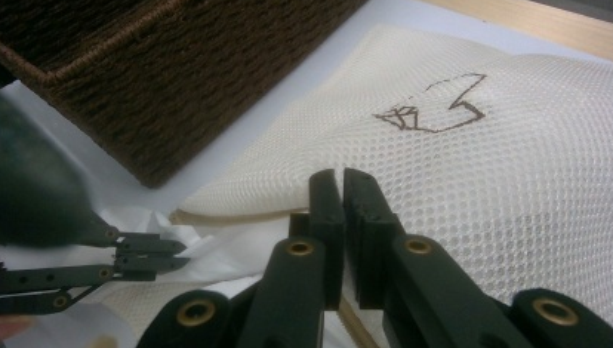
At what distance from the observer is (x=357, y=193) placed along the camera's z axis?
0.090 metres

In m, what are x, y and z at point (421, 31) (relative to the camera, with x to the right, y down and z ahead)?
(0.120, -0.149, 0.334)

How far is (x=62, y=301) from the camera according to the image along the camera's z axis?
0.176 meters

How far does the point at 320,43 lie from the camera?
33.8cm

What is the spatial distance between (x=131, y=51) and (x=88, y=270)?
0.435 feet

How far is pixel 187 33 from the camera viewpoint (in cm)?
22.1

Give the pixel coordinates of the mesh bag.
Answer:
[476, 179]

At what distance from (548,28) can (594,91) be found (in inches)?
7.40

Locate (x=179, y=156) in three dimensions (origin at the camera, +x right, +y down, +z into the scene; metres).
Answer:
(-0.104, -0.015, 0.265)

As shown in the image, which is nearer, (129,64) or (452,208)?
(452,208)

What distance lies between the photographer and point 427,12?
0.351m

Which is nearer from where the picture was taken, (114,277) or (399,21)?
(114,277)

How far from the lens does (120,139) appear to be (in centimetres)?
22.1

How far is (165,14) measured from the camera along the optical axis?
0.204m

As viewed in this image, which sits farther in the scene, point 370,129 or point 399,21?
point 399,21

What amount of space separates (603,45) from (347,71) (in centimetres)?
24.3

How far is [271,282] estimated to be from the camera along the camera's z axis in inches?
2.43

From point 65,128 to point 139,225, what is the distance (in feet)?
0.509
